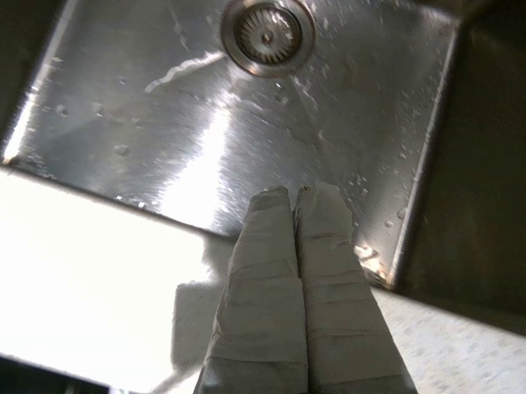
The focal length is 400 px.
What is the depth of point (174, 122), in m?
0.477
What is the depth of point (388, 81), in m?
0.503
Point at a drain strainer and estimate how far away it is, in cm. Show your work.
Position in the image: (267, 27)
Endpoints: (222, 38), (313, 38)
Span in pixels = 313 - 222 = 91 px
Real span ≈ 11.3 cm
Distance = focal length · real span / span in pixels = 400 · 11.3 / 91 = 49.7 cm
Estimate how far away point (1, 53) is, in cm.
41.4
